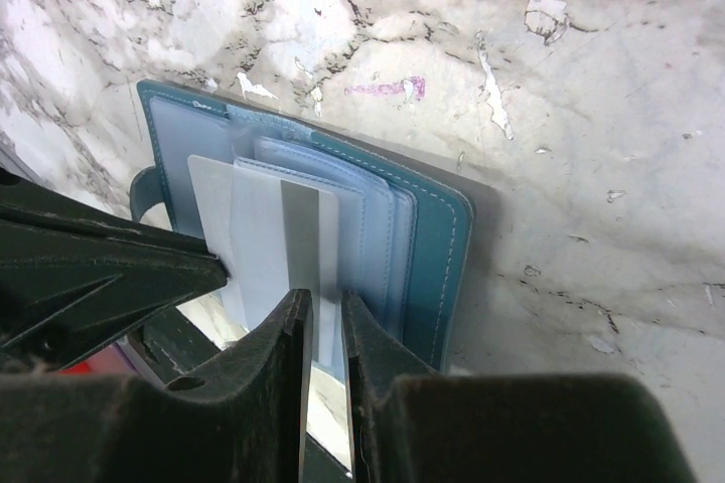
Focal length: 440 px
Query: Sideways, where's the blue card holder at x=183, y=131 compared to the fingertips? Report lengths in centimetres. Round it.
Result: left by 6 centimetres
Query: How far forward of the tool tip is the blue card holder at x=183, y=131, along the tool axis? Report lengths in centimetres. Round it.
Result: about 6 centimetres
